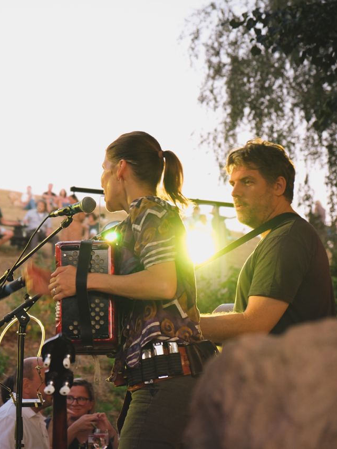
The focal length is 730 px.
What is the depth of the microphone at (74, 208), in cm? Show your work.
Edges: (50, 217), (93, 198)
Physical size across the view ≈ 26.8 cm
Size in pixels = √((93 - 50)² + (217 - 198)²) = 47 px
Distance = focal length · physical size / size in pixels = 730 · 26.8 / 47 = 416.3 cm
